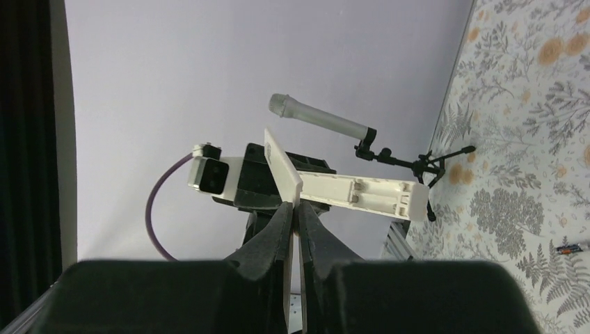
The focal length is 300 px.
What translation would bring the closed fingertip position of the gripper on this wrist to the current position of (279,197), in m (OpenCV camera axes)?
(-0.020, 0.013, 0.198)

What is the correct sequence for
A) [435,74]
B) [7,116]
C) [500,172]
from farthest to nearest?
[7,116]
[435,74]
[500,172]

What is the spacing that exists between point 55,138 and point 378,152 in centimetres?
238.7

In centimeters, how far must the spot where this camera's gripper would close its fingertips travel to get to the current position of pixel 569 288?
42.0

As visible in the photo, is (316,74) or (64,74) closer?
(316,74)

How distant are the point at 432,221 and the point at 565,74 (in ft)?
1.23

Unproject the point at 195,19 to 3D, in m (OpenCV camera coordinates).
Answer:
(-0.249, -0.366, 0.723)

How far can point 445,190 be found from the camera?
0.66 meters

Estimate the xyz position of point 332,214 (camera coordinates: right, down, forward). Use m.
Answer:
(0.102, 0.132, 0.898)

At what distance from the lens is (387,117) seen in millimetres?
815

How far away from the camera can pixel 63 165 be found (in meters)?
2.25

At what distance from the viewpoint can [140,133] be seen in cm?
80.0

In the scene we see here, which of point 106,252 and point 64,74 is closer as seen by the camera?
point 106,252

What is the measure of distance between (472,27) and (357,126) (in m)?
0.34

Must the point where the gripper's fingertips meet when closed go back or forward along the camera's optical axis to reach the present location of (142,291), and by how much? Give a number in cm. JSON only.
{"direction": "back", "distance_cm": 11.7}

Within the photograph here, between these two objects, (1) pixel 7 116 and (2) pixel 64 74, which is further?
(2) pixel 64 74

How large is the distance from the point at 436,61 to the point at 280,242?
83.2 cm

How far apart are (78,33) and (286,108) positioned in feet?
1.83

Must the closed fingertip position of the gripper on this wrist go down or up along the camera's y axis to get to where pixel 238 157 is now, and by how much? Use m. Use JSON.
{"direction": "up", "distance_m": 0.035}

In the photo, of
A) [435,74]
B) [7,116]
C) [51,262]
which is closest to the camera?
[435,74]

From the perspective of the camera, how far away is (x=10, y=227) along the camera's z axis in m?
1.96

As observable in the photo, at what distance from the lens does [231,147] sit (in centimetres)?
82.2

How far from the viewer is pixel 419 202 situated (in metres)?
0.22

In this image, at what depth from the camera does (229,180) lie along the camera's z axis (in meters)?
0.39

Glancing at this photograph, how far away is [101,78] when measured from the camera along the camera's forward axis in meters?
0.75

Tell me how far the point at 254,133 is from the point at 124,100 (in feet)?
1.13

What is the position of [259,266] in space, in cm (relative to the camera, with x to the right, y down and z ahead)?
(-0.9, 2.3, 7.2)
